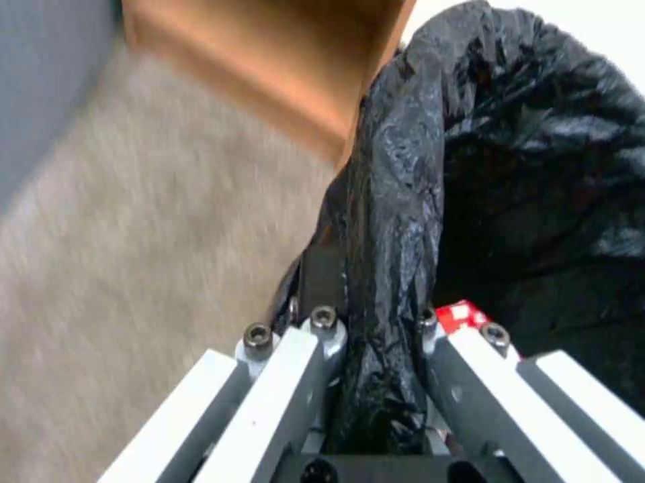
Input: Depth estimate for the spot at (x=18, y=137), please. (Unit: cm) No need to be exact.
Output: about 38 centimetres
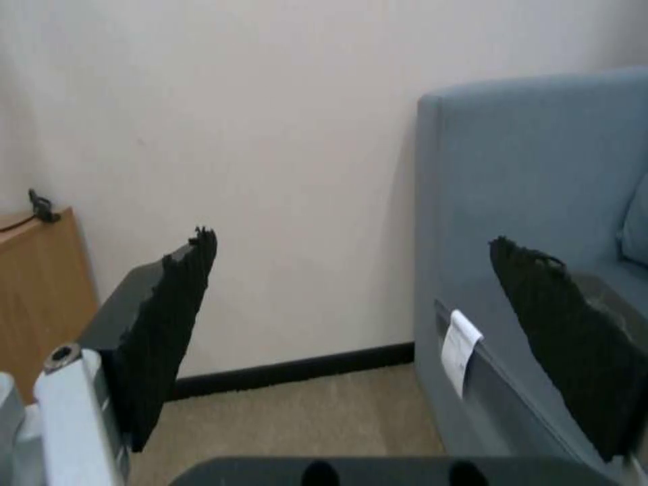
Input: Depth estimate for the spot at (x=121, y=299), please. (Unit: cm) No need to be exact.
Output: about 9 centimetres
